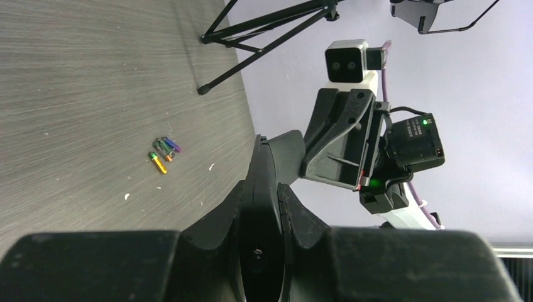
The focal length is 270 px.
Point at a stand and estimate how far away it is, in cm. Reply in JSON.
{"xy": [261, 24], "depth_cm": 57.7}
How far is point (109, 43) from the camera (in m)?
0.399
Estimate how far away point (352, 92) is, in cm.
27.7
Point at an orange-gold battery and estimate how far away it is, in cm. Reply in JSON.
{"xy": [152, 154], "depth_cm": 44.6}
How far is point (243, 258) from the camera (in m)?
0.085
